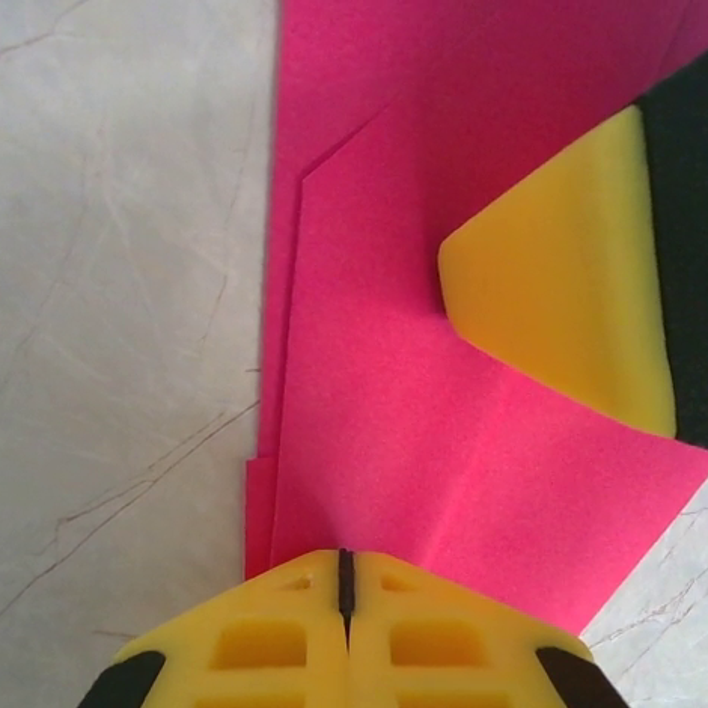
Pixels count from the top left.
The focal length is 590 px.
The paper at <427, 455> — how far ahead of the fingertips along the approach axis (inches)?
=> 0.5 inches
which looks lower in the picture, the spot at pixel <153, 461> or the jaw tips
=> the jaw tips
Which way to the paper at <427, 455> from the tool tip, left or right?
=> right
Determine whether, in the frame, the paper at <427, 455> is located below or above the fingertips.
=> above
